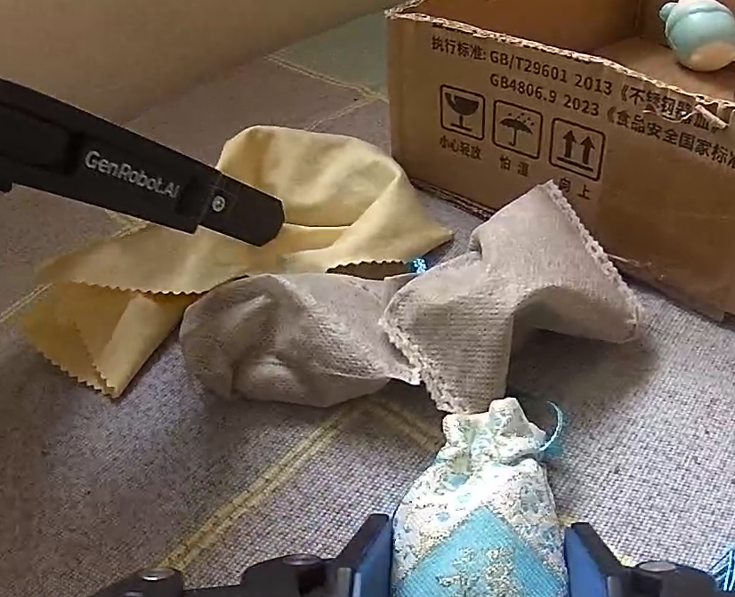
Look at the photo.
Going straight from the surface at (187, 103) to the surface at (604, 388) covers thirty centimetres.
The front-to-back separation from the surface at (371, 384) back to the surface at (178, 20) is twenty centimetres.
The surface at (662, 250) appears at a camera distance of twenty-one centimetres.
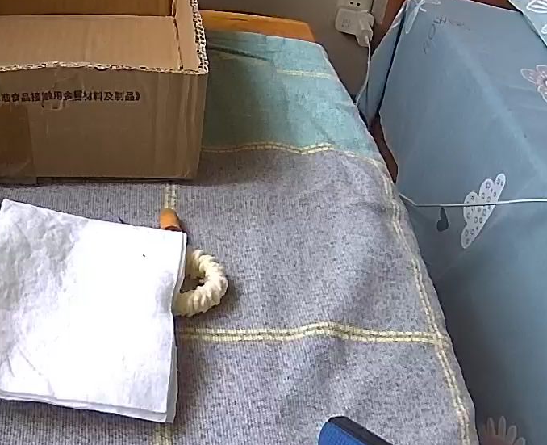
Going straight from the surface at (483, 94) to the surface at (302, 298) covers sixty-eight centimetres.
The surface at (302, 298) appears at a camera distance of thirty-two centimetres.
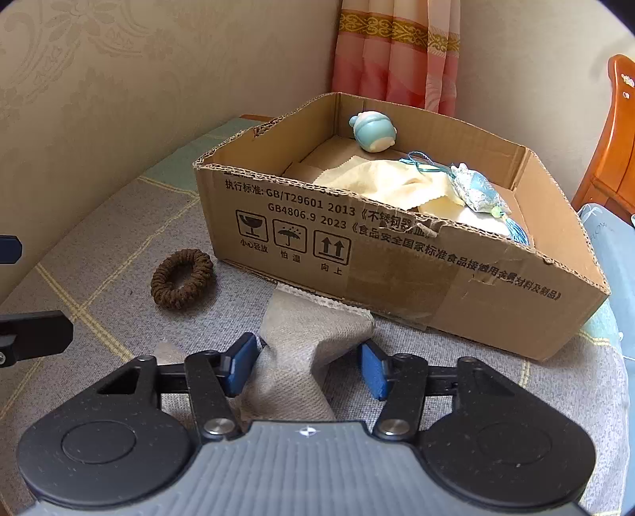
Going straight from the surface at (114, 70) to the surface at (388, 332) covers thirty-seven centimetres.
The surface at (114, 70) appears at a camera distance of twenty-one centimetres.
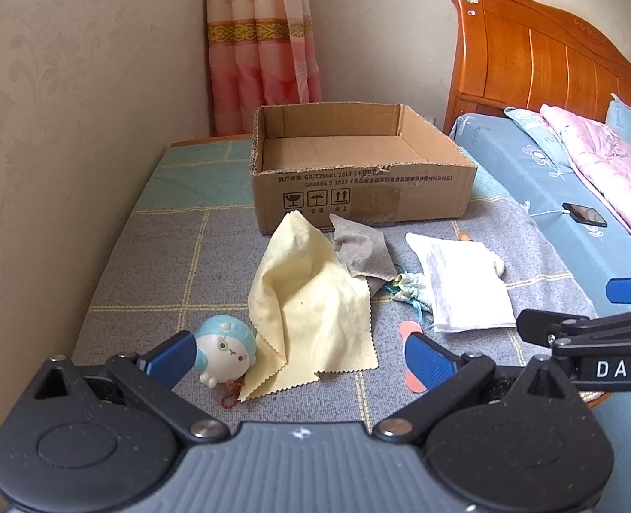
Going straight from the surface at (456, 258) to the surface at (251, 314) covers twenty centimetres.
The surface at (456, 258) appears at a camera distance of thirty centimetres.
